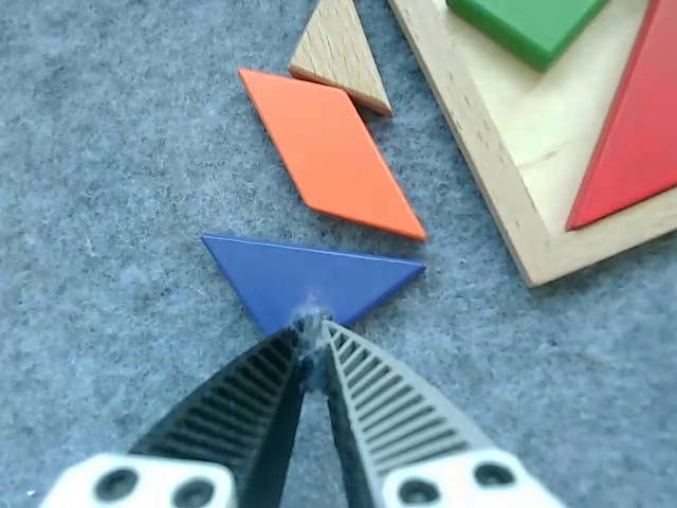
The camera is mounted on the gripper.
Question: Is the separation between the surface at column 430, row 290 and the camera under 10 inches? (yes/no)
Answer: Yes.

Question: Report the point-to-point distance between the dark-blue triangle located at column 312, row 277 and the surface at column 553, row 144.
Answer: I get 3.0 inches.

Question: What's the 3D distance the surface at column 341, row 246 to the surface at column 15, row 243?
Answer: I'd say 4.5 inches.

Question: What's the z-distance of the dark-blue triangle located at column 312, row 277 from the camera?
Answer: The dark-blue triangle located at column 312, row 277 sits about 5.2 inches away.

Question: Depth to the surface at column 59, row 160, please.
Answer: Depth: 6.4 inches.

Question: The surface at column 597, row 369 is how far from the camera?
Answer: The depth is 4.9 inches.

Question: Guess how far the surface at column 62, row 359 is from the lens.
Answer: That's 6.1 inches.

Question: Estimate the camera's range to the surface at column 553, row 144.
Answer: 5.1 inches or so.

